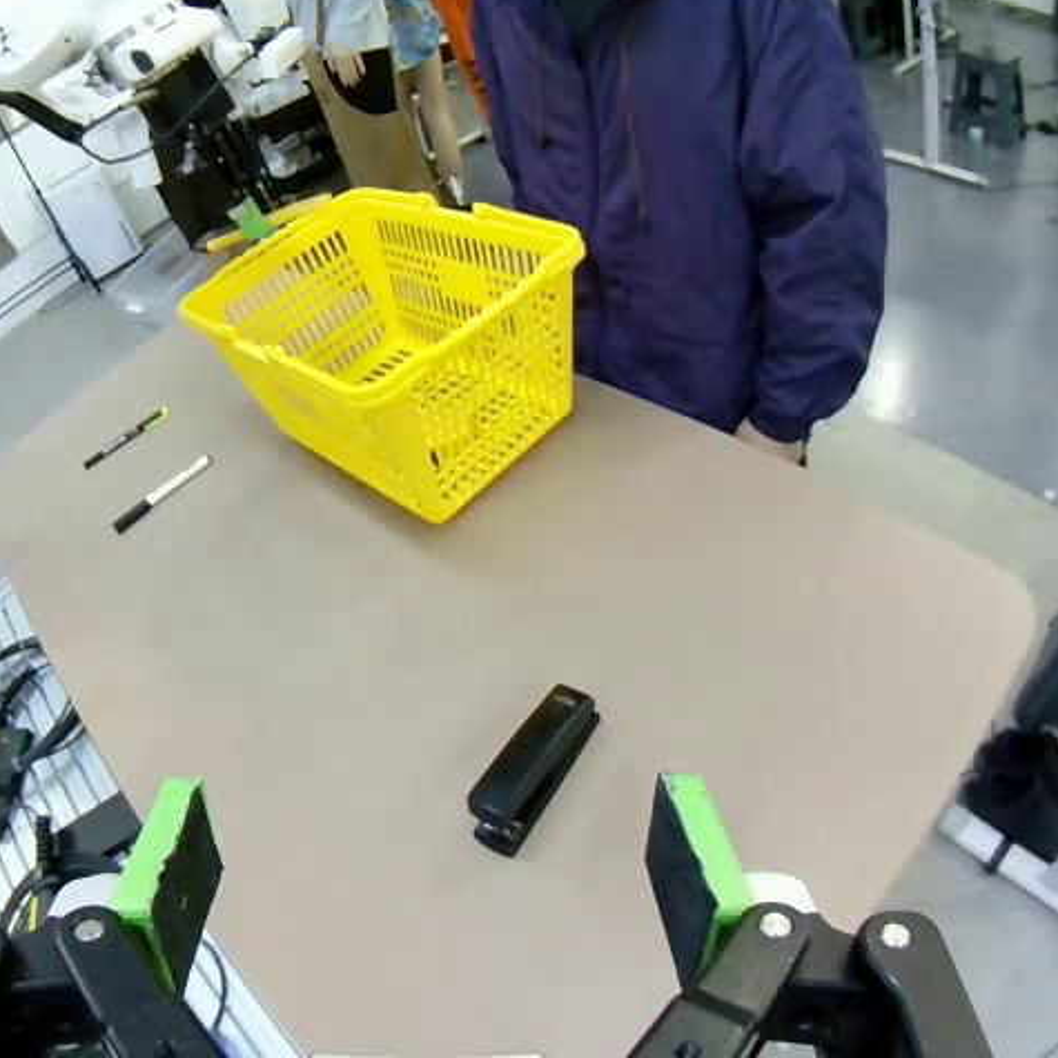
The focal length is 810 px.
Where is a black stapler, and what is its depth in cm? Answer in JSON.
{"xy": [533, 767], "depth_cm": 50.2}
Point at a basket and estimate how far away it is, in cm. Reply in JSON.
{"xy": [399, 328], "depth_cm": 93.0}
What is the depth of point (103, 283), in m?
3.85
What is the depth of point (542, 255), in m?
0.68
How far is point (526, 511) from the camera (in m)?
0.71
